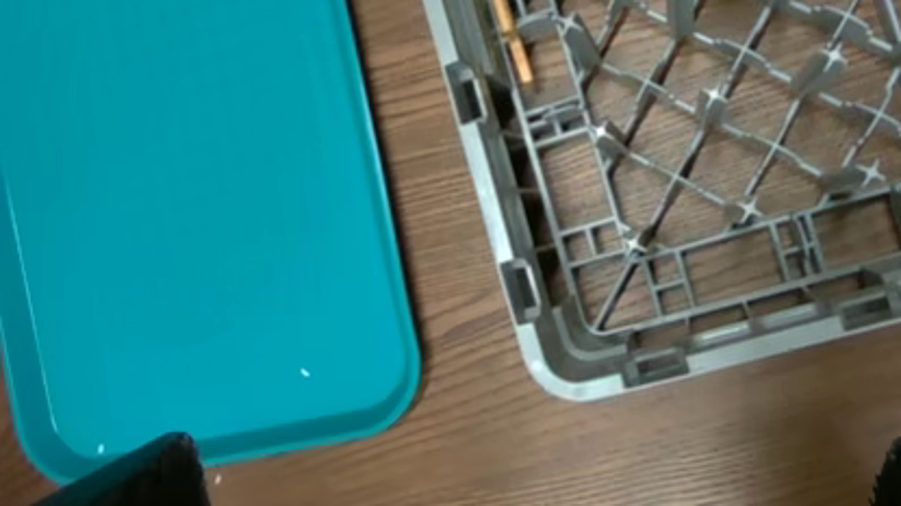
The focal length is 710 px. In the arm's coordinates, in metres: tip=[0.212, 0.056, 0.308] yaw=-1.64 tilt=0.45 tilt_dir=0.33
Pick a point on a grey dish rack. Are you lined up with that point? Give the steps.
Grey dish rack: at (849, 146)
Spot straight below the gripper: (637, 269)
Offset right in the picture ≈ 0.113 m
Offset up in the picture ≈ 0.069 m
Picture right, in the arm's axes = (cos(yaw), sin(yaw)) = (cos(-1.64), sin(-1.64)) = (-0.069, -0.998)
Picture up, in the arm's axes = (-sin(yaw), cos(yaw)) = (0.998, -0.069)
Move = offset right * picture right + offset up * picture up = 0.113 * (-0.069, -0.998) + 0.069 * (0.998, -0.069) = (0.061, -0.118) m
Target = tip + move = (0.212, 0.056) + (0.061, -0.118) = (0.273, -0.062) m
Distance to move = sqrt(0.061^2 + (-0.118)^2) = 0.133 m
Lined up (within 0.02 m)? 0.133 >= 0.02, so no
